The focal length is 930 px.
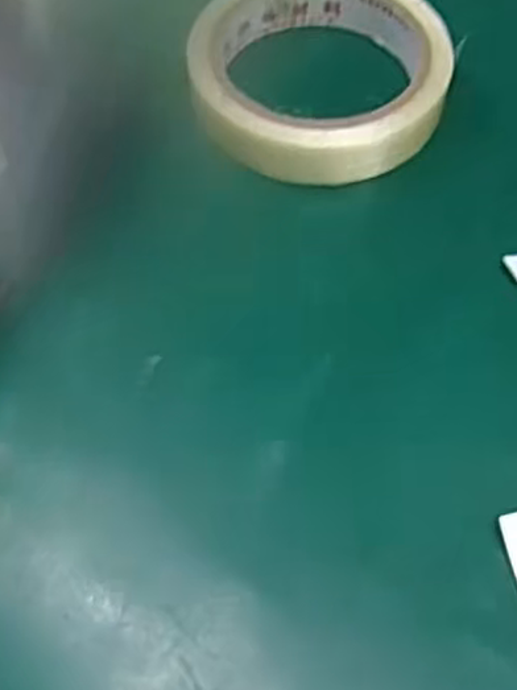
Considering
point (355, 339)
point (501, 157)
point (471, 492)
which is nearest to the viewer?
point (471, 492)

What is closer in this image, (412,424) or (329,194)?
(412,424)

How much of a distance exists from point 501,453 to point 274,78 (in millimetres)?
182

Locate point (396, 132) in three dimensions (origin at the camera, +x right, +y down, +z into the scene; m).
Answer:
(0.050, -0.077, 0.338)

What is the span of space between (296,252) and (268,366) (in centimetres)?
4.5

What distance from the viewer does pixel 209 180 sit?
0.335m

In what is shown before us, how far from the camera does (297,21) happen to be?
1.276 feet

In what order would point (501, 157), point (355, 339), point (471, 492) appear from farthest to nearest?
point (501, 157) > point (355, 339) > point (471, 492)

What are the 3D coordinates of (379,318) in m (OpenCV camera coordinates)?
(0.040, -0.009, 0.311)

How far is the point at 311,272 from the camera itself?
0.322 metres

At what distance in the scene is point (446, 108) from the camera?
0.363 metres

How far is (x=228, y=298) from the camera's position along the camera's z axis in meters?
0.317

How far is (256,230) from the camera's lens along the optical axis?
0.329 meters

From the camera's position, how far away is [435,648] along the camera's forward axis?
0.254 meters

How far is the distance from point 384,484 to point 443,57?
0.170 metres

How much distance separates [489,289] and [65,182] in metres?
0.151

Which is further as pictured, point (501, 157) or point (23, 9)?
point (501, 157)

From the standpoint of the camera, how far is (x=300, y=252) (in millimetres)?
325

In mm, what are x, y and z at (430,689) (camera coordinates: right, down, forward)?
(46, 92, 248)

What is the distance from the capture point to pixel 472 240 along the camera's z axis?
1.081ft

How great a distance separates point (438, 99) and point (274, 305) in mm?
104

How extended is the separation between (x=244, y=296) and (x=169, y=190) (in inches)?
1.93
